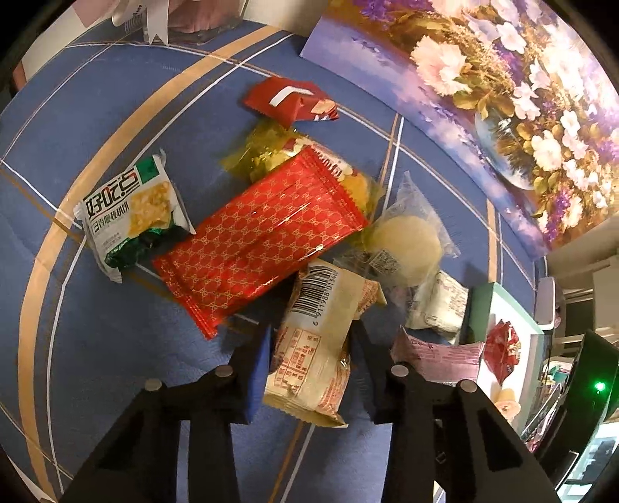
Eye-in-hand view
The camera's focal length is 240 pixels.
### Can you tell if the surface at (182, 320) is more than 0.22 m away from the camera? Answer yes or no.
no

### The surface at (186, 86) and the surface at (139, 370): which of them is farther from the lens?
the surface at (186, 86)

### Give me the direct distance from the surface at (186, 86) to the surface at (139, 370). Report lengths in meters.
roughly 0.245 m

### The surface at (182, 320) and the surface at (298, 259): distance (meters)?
roughly 0.081 m

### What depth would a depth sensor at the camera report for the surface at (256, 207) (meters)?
roughly 0.130 m

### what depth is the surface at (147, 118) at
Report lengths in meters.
roughly 0.139 m

